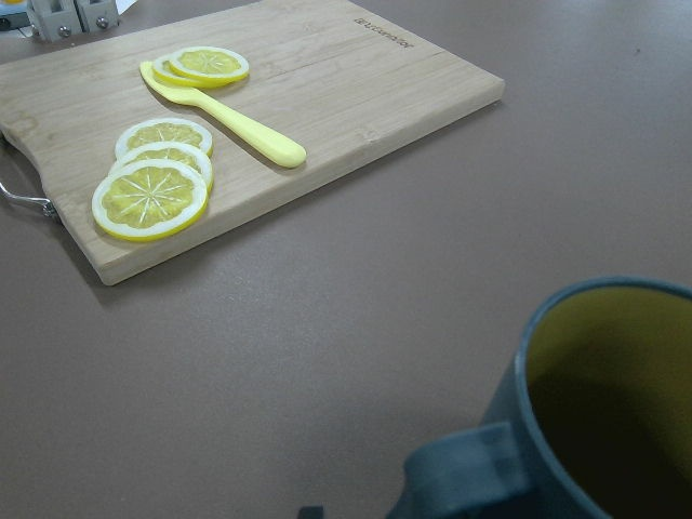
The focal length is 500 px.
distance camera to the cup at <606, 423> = 19 centimetres
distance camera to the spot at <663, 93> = 44 centimetres
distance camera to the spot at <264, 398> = 22 centimetres
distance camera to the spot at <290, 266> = 27 centimetres
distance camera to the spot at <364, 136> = 33 centimetres
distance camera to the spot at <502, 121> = 39 centimetres
